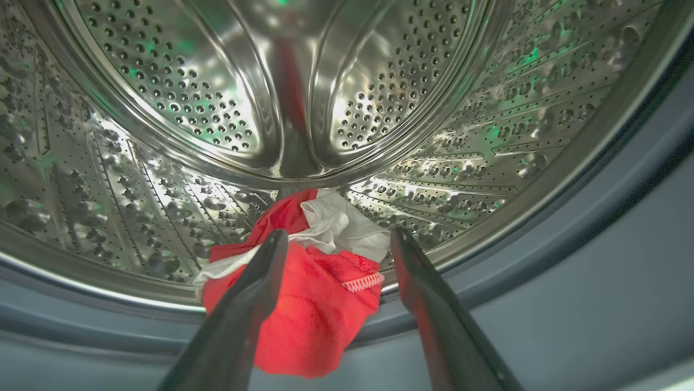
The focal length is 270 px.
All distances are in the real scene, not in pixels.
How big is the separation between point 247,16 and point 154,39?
0.109 meters

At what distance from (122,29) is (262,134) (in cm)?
18.4

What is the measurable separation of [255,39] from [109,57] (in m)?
0.161

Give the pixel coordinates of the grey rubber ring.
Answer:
(596, 216)

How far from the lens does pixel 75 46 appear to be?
27.0 cm

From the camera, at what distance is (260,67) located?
0.326 metres

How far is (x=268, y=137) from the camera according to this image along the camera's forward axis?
372 mm

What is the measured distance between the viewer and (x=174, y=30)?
0.284 meters

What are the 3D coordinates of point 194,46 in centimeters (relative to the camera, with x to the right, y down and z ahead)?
(-18.0, -19.2, 29.9)

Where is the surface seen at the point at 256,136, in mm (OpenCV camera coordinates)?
(-130, -105, 370)

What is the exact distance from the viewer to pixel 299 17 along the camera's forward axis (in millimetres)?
287

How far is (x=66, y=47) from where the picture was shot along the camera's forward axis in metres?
0.270

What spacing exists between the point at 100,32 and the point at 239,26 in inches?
5.97

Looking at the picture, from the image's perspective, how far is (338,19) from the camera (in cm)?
28.8

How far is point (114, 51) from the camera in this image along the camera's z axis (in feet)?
0.911
